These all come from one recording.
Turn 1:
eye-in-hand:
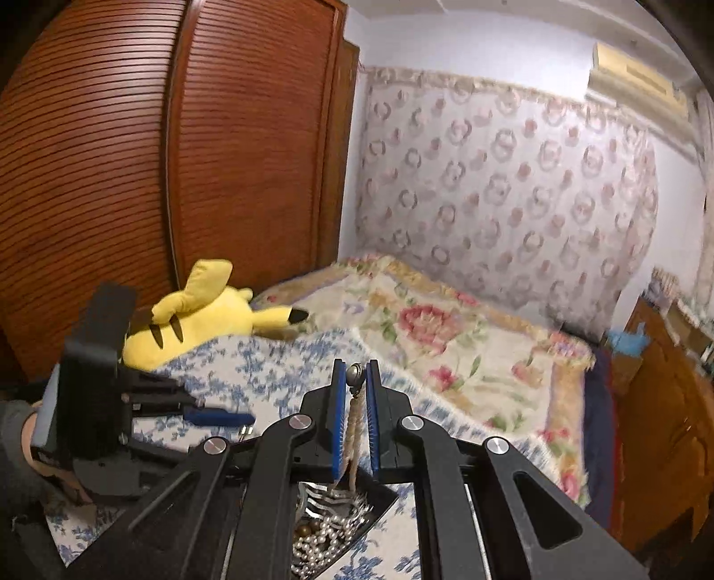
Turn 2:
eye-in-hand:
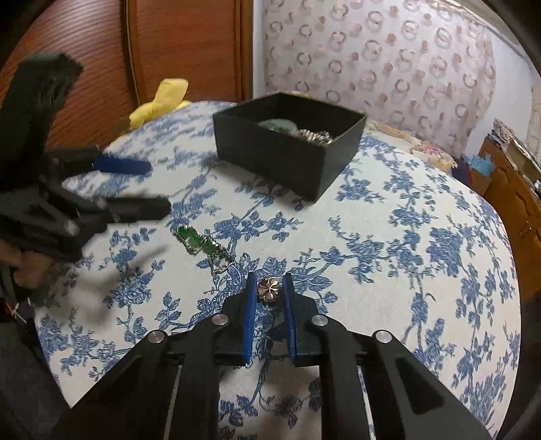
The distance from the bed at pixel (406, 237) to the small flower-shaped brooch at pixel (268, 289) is 0.4 ft.
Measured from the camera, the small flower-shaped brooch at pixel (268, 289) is 0.4 ft away.
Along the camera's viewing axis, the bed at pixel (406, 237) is 0.5 ft out.
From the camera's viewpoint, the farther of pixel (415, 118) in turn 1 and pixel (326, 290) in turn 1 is pixel (415, 118) in turn 1.
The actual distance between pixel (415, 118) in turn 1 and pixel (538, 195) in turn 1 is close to 3.4 ft.
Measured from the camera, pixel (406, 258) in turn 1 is 7.0 ft away.
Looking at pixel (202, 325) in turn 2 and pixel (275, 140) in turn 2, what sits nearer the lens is pixel (202, 325) in turn 2.
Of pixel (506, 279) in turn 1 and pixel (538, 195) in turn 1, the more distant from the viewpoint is pixel (506, 279) in turn 1.
